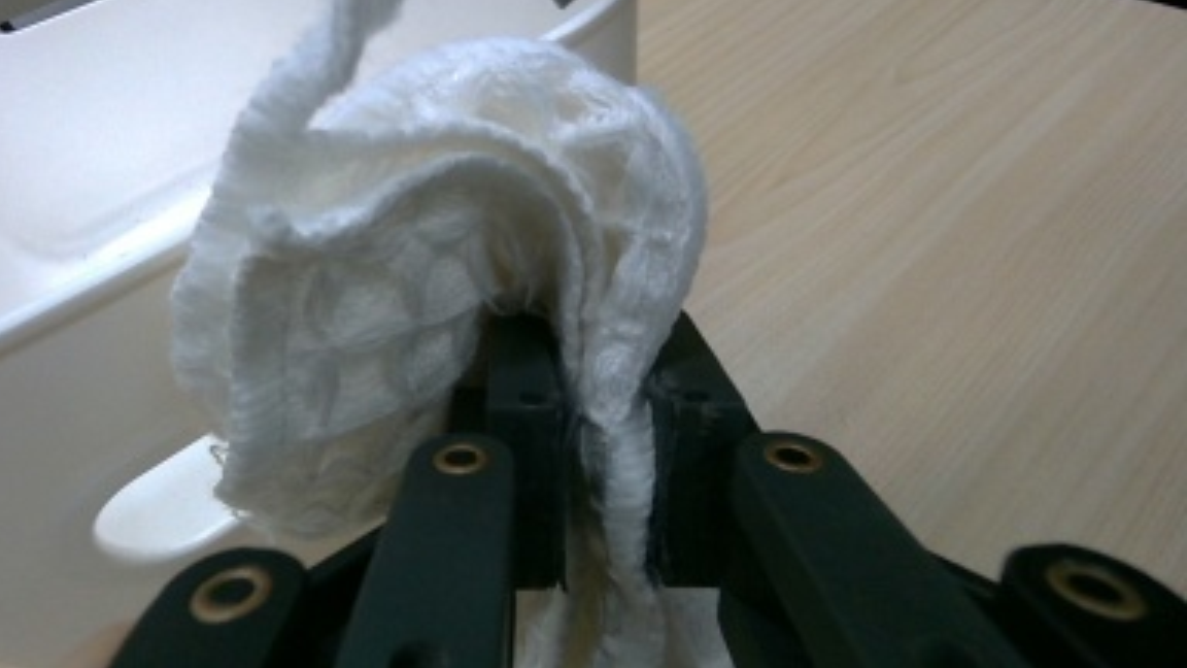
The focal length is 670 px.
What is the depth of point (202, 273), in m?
0.082
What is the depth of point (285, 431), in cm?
8.8
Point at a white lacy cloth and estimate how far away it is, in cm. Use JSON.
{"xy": [483, 187], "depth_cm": 8.2}
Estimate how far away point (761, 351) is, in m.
0.231
